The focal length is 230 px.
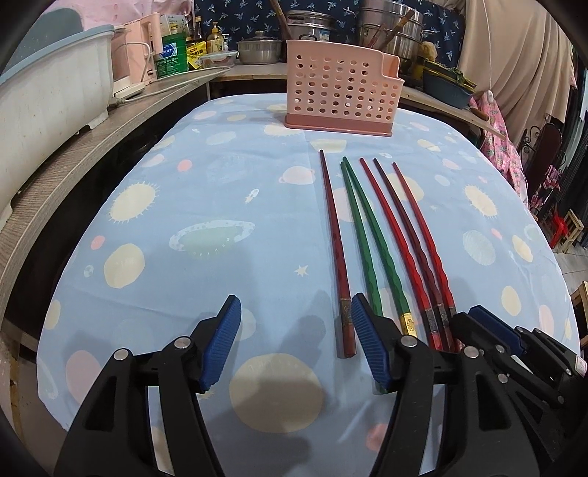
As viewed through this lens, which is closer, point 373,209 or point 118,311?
point 118,311

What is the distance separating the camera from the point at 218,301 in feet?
0.483

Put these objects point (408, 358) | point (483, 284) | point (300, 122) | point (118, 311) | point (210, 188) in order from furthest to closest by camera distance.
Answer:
point (300, 122)
point (210, 188)
point (483, 284)
point (118, 311)
point (408, 358)

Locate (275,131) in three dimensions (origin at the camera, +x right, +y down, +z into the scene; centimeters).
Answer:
(-3.0, -16.2, 31.8)

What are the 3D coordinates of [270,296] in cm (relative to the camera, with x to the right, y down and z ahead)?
(-1.7, 4.1, 15.3)

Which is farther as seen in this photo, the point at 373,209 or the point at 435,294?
the point at 373,209

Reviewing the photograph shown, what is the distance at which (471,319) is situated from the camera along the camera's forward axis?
0.111m

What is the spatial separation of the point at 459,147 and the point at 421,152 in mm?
167

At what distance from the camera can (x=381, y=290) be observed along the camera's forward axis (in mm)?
157

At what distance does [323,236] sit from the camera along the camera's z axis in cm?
18.9

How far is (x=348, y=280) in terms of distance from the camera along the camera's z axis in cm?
16.2

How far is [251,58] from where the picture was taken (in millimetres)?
682

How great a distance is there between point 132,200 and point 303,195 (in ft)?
0.650

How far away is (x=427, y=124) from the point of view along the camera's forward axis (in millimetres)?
429

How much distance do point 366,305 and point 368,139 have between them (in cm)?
29.3

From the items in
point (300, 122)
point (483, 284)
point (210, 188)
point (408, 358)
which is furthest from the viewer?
point (300, 122)

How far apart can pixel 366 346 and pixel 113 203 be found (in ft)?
0.965

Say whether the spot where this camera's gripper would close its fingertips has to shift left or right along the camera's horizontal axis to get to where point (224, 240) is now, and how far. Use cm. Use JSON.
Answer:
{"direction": "left", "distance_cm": 5.8}

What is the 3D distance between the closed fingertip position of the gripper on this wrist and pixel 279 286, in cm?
2.9

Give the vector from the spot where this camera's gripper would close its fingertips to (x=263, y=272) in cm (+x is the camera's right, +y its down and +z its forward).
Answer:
(-2.3, -1.0, 3.4)

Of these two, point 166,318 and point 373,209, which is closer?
point 166,318

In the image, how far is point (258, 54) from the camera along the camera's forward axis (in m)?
0.668

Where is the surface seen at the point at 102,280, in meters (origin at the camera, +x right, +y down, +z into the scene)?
(-0.172, 0.038, 0.146)

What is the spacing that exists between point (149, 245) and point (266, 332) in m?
0.131

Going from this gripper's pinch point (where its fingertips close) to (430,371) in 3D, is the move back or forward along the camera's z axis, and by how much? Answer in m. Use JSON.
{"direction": "back", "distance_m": 0.075}

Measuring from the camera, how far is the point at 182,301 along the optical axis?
145 millimetres

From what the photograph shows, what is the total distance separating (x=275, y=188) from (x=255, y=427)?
0.207 metres
